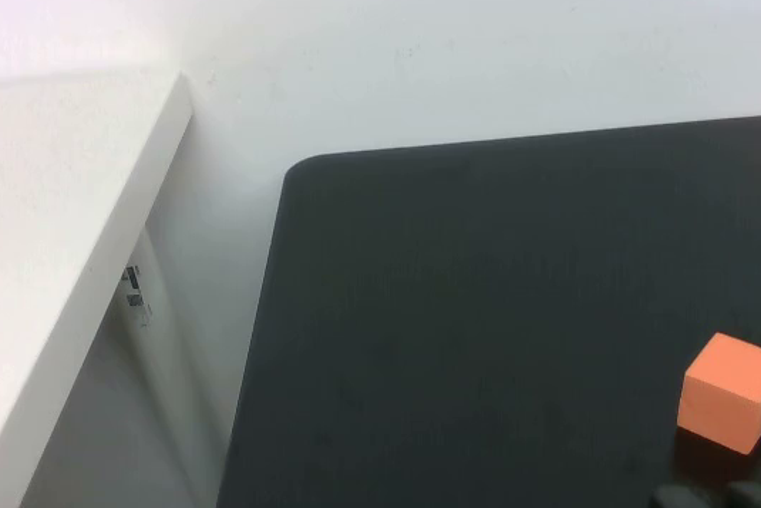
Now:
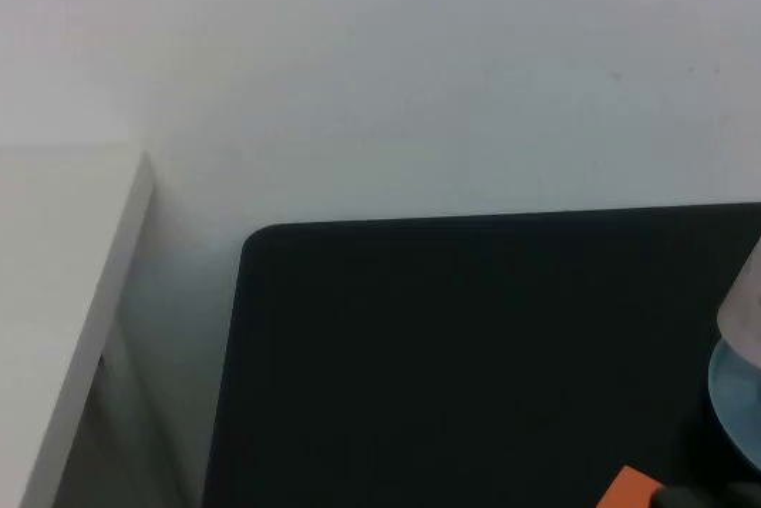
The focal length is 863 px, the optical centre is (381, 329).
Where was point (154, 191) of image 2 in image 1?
[192, 117]
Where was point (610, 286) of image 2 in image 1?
[686, 187]
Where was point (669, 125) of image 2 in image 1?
[742, 15]
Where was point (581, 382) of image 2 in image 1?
[658, 274]
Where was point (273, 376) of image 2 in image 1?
[317, 282]
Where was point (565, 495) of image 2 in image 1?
[647, 380]
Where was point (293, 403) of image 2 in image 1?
[338, 305]
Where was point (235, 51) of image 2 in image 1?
out of view
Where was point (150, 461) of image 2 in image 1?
[194, 429]
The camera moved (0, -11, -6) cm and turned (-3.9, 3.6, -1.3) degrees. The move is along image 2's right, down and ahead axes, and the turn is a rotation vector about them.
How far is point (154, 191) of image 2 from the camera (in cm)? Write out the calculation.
Same point in image 1: (192, 117)
Lens distortion: small
Corrected for the turn = (192, 117) rotated by (3.9, -3.6, 1.3) degrees = (136, 45)
Shift in y = 45 - 191 = -146 px
Pixels from centre = 45 - 329 = -284 px
Depth = (focal length * move down - pixels from centre * move ahead) / shift = (863 * (-11) - (-284) * (-6)) / (-146) = (-9493 - 1704) / (-146) = -11197 / (-146) = 76.7 cm
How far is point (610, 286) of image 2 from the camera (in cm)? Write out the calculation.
Same point in image 1: (686, 187)
Lens distortion: small
Corrected for the turn = (686, 187) rotated by (3.9, -3.6, 1.3) degrees = (634, 136)
Shift in y = 136 - 286 = -150 px
Pixels from centre = 136 - 329 = -193 px
Depth = (focal length * move down - pixels from centre * move ahead) / shift = (863 * (-11) - (-193) * (-6)) / (-150) = (-9493 - 1158) / (-150) = -10651 / (-150) = 71.0 cm
